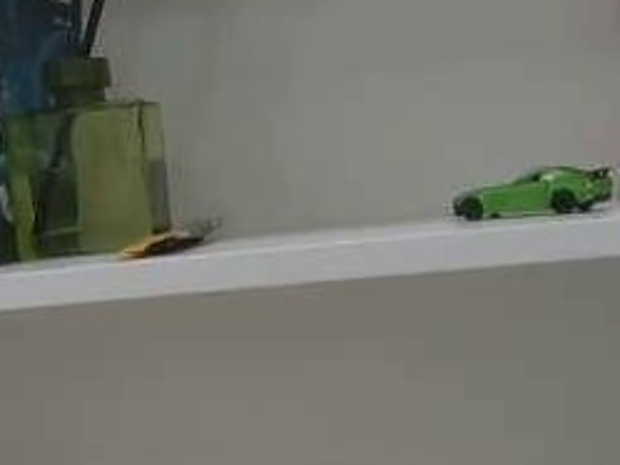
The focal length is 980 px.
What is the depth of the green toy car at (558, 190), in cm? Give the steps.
True size ≈ 8.3 cm
Opposite edges: (453, 200), (617, 185)
Apparent size = √((617 - 453)² + (200 - 185)²) = 165 px
Depth = focal length × true size / apparent size = 980 × 8.3 / 165 = 49.3 cm
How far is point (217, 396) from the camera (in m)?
0.73
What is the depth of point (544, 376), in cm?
69.1
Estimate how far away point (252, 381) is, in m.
0.72
